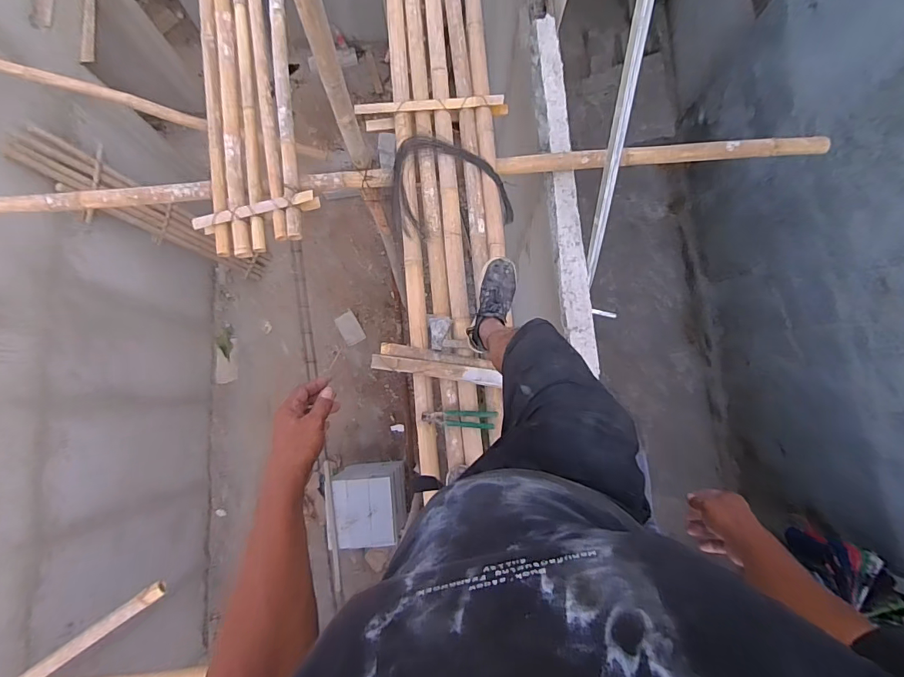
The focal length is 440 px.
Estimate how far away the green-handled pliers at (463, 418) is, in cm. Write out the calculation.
Edges: (421, 416), (493, 420)
Physical size parallel to the image plane ≈ 23.7 cm
Size in the image = √((493 - 421)² + (420 - 416)²) = 72 px
Depth = focal length × physical size / size in the image = 440 × 23.7 / 72 = 144.8 cm
